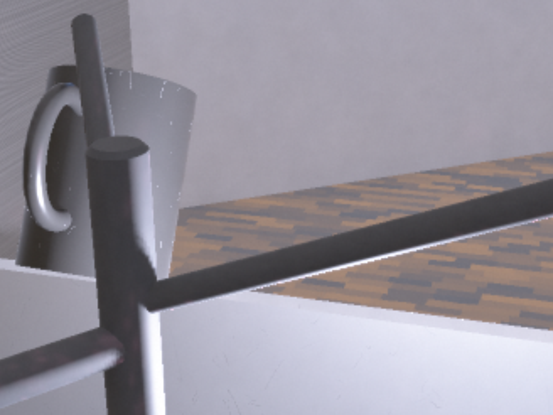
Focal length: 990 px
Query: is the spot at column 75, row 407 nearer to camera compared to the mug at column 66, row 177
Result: No
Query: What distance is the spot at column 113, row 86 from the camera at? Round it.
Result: Approx. 0.45 metres
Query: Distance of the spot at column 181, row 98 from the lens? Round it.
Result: Approx. 0.47 metres
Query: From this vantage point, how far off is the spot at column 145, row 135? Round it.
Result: Approx. 0.46 metres
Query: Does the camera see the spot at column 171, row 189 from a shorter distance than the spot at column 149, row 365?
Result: No
